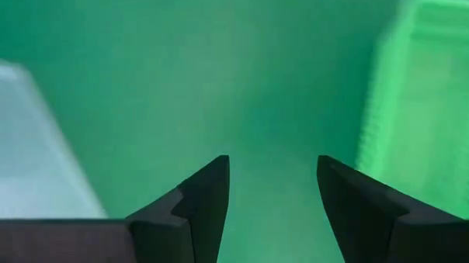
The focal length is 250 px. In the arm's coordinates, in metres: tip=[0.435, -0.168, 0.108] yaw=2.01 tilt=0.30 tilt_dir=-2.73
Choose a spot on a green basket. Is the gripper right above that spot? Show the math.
Green basket: pixel (429, 150)
Where the gripper would land: (262, 142)
Error right in the image ≈ 0.141 m
Error up in the image ≈ -0.008 m
Image right, in the arm's axes = (cos(yaw), sin(yaw)) = (cos(2.01), sin(2.01)) = (-0.425, 0.905)
Image up, in the arm's axes = (-sin(yaw), cos(yaw)) = (-0.905, -0.425)
Move = error right × image right + error up × image up = 0.141 × (-0.425, 0.905) + (-0.008) × (-0.905, -0.425) = (-0.053, 0.131) m
Goal = tip + move = (0.435, -0.168) + (-0.053, 0.131) = (0.382, -0.037) m
Length of the move = √((-0.053)² + 0.131²) = 0.141 m
Lined up (within 0.02 m)? 0.141 ≥ 0.02, so no
